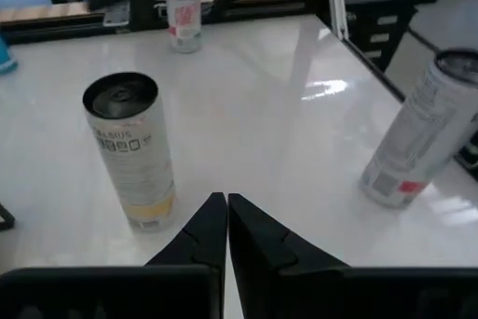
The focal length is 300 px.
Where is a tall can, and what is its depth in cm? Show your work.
Pixel: (183, 5)
Opposite edges: (168, 18), (201, 17)
Apparent span = √((201 - 168)² + (18 - 17)²) = 33 px
True span ≈ 5.7 cm
Distance from the camera = focal length × true span / apparent span = 300 × 5.7 / 33 = 51.8 cm
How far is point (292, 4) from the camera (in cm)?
67.1
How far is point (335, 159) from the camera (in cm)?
38.1
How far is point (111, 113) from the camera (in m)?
0.205
